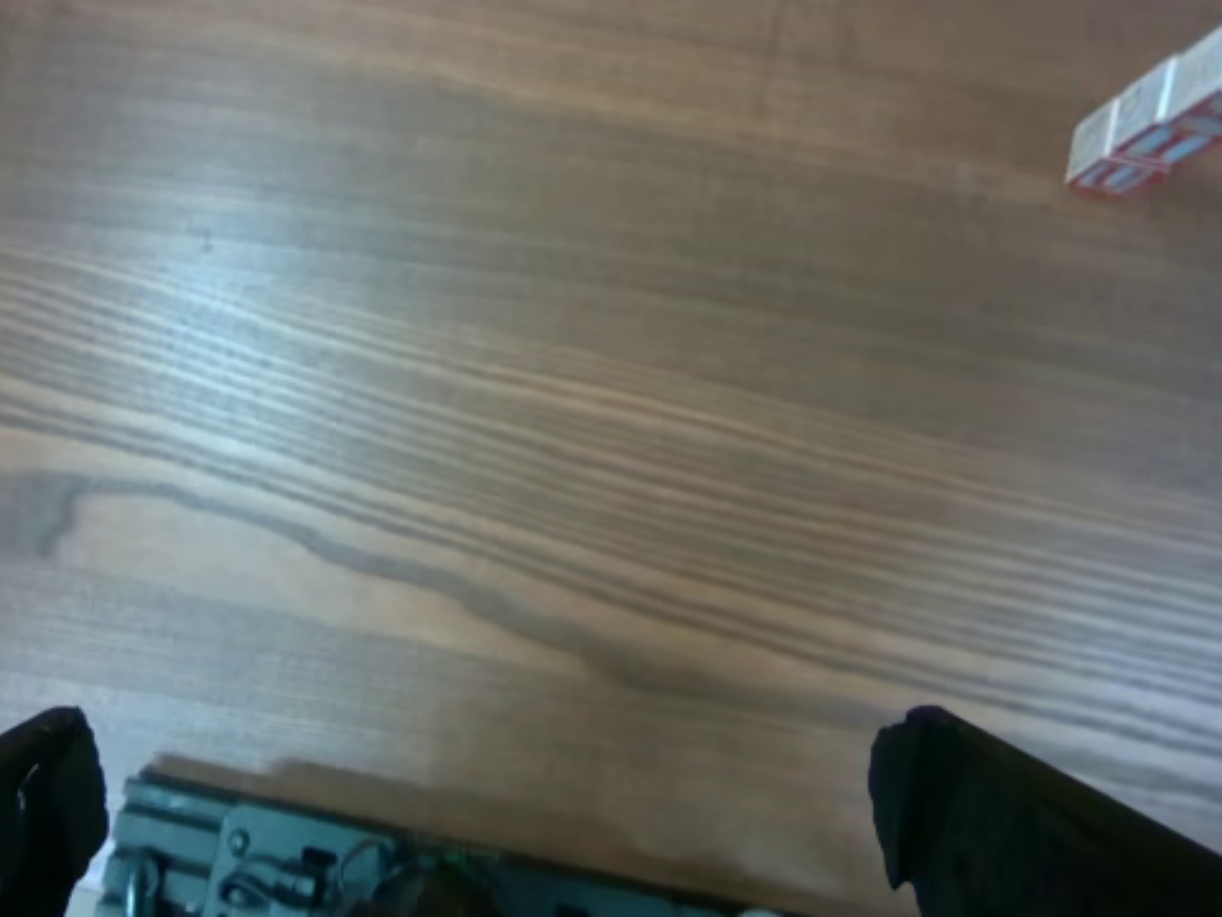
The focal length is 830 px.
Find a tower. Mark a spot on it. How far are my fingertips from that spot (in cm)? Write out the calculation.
Where the fingertips would meet: at (494, 753), depth ≈ 9.5 cm
Tower: at (1179, 108), depth ≈ 33.8 cm
Ahead = object depth - fingertip depth = 33.8 - 9.5 = 24.3 cm
Right of the fingertips ≈ 28.1 cm
Down from the fingertips ≈ -18.0 cm
Total distance = √(ahead² + right² + down²) = √(24.3² + 28.1² + (-18.0)²) = 41.3 cm
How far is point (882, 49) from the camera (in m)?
0.413
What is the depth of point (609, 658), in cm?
38.7
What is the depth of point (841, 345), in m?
0.397
